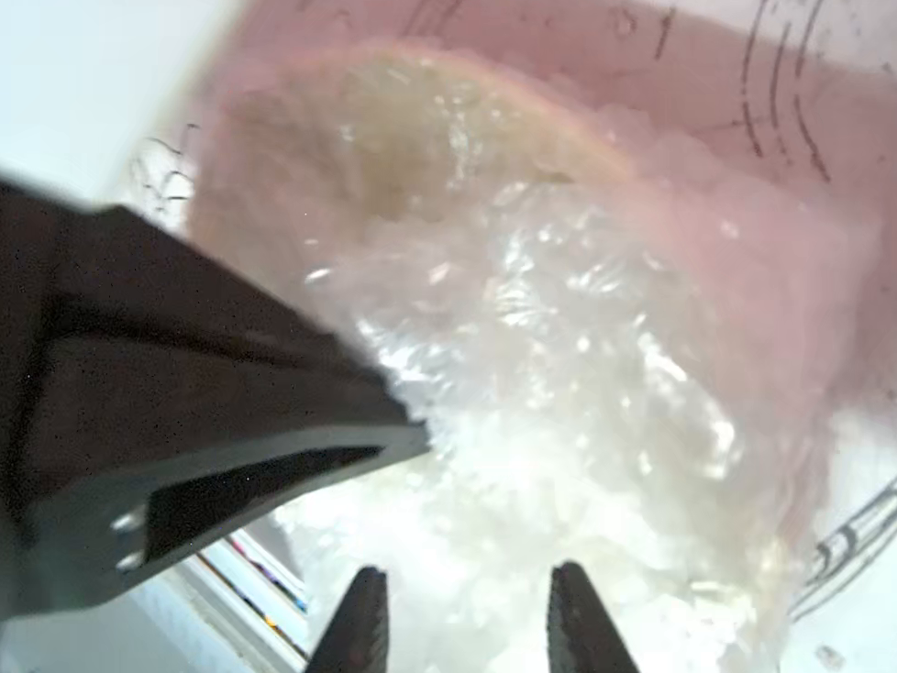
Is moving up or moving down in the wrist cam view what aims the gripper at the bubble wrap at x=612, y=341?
up
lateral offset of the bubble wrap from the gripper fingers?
right by 2.5 centimetres
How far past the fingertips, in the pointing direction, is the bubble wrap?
3.0 centimetres
